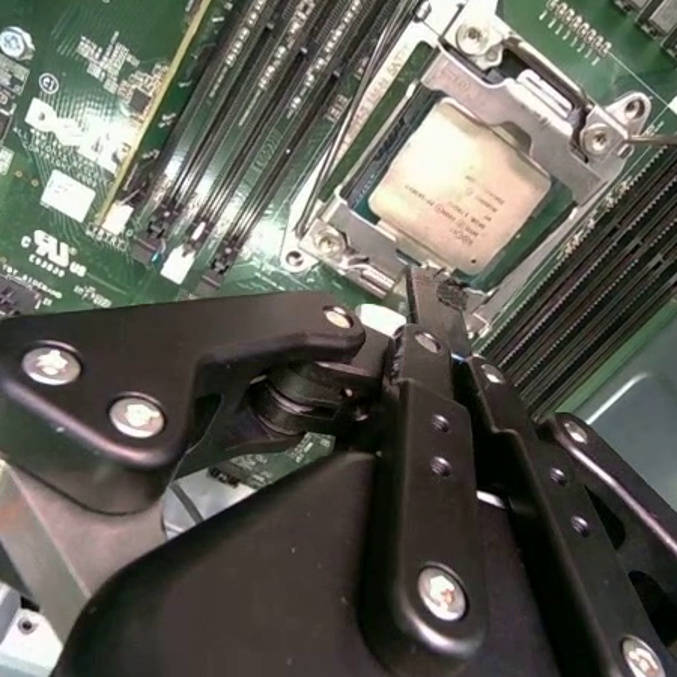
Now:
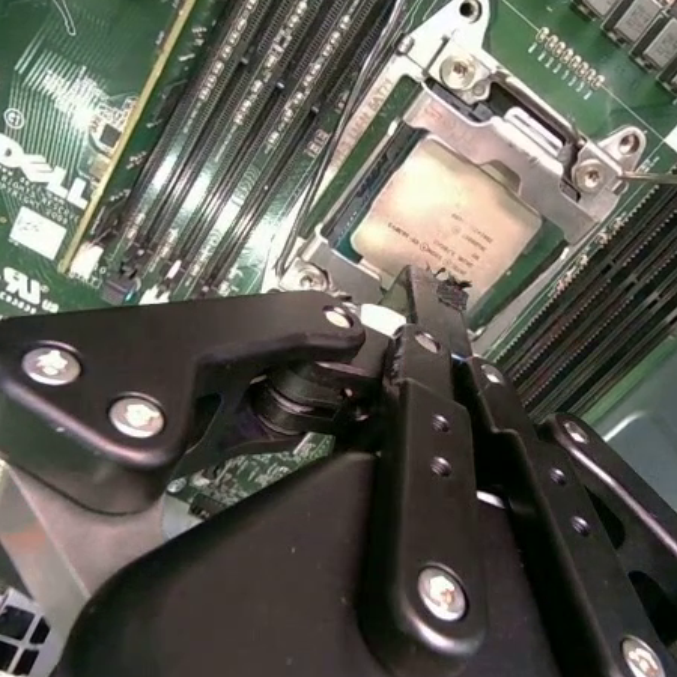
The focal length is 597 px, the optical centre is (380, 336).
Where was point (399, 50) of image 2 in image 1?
[417, 16]
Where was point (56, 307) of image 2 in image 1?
[82, 271]
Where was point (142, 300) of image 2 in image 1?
[166, 261]
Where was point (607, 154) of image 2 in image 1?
[613, 118]
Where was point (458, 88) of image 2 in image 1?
[472, 52]
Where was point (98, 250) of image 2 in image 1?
[128, 209]
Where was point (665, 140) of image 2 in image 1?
[669, 106]
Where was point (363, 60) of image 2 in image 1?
[382, 26]
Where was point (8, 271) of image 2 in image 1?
[38, 234]
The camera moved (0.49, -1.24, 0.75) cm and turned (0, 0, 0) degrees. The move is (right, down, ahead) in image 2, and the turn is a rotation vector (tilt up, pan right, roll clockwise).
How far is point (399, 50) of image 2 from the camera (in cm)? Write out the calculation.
Match in image 1: (417, 16)
Lens distortion: small
Without the rotation = (417, 16) rotated by (0, 0, 0) degrees = (417, 16)
Disparity in y = 16 − 50 = -34 px
Pixels from centre = 16 − 336 = -320 px
Depth = (focal length × move down − pixels from centre × move ahead) ÷ disparity = (597 × (-1.24) − (-320) × 0.75) ÷ (-34) = (-740.28 − (-240)) ÷ (-34) = -500.28 ÷ (-34) = 14.7 cm
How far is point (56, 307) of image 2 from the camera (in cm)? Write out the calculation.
Match in image 1: (82, 271)
Lens distortion: small
Without the rotation = (82, 271) rotated by (0, 0, 0) degrees = (82, 271)
Disparity in y = 271 − 307 = -36 px
Pixels from centre = 271 − 336 = -65 px
Depth = (focal length × move down − pixels from centre × move ahead) ÷ disparity = (597 × (-1.24) − (-65) × 0.75) ÷ (-36) = (-740.28 − (-48.75)) ÷ (-36) = -691.53 ÷ (-36) = 19.2 cm
